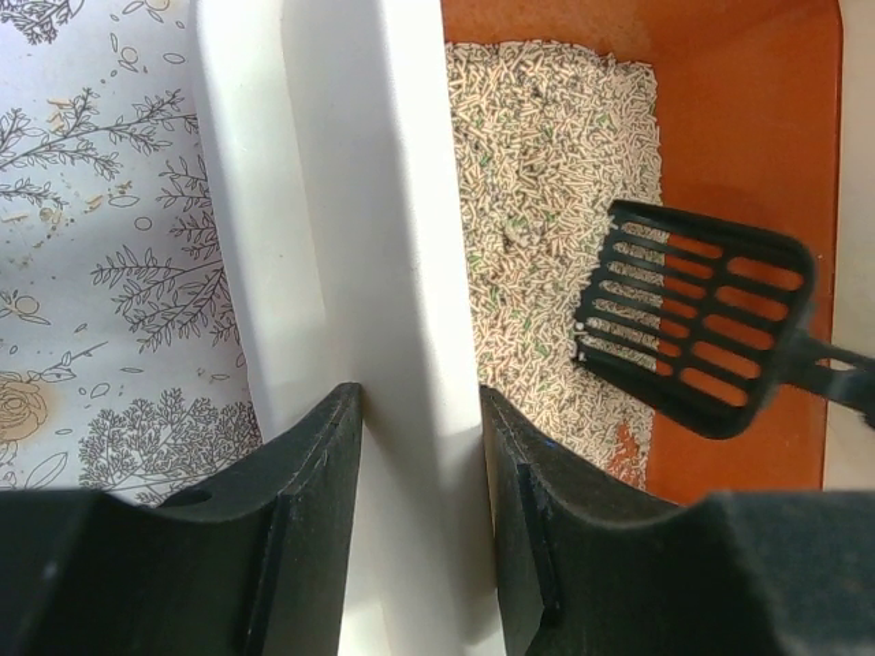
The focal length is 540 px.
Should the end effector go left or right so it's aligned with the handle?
right
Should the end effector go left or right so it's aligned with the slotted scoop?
right
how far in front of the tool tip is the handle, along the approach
approx. 0.037 meters
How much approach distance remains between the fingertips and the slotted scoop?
approx. 0.106 meters
